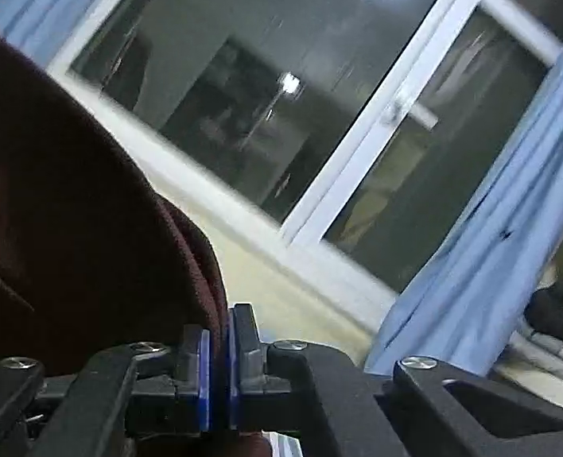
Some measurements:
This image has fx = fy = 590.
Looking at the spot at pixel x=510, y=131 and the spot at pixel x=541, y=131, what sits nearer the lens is the spot at pixel x=541, y=131.
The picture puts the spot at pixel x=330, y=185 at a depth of 1.6m.
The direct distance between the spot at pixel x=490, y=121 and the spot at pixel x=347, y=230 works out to 0.5m.
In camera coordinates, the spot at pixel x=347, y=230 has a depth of 1.6m.
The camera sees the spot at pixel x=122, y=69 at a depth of 1.6m.
